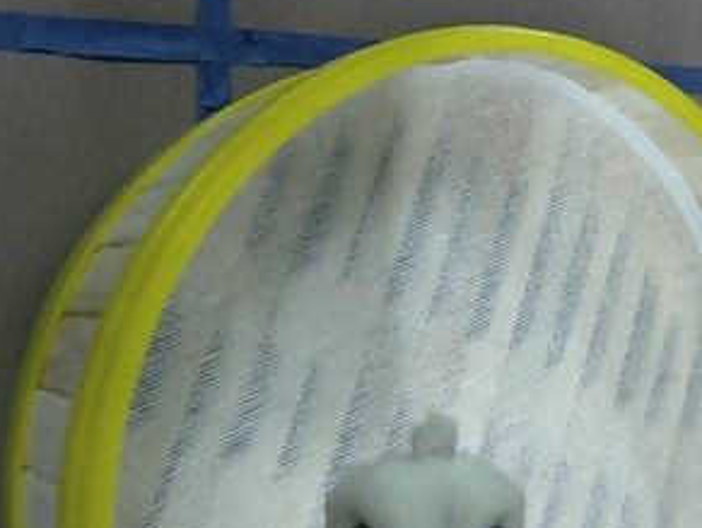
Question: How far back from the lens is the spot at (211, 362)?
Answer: 10.7 inches

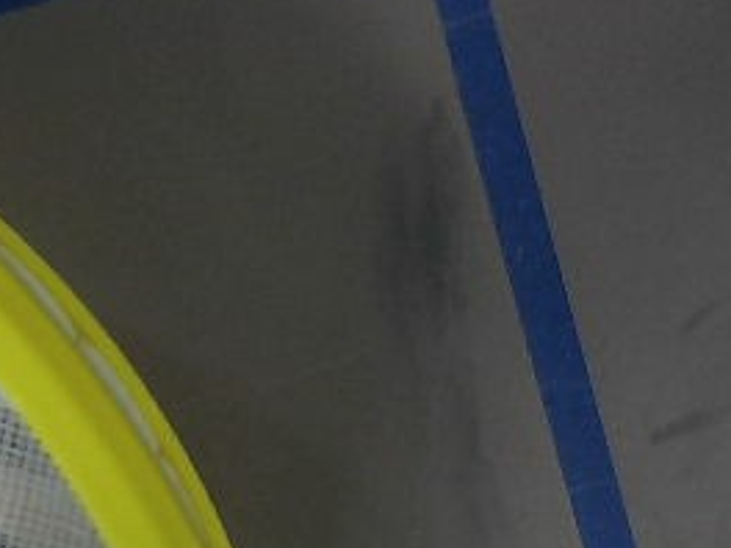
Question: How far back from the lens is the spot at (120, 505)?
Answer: 4.6 inches

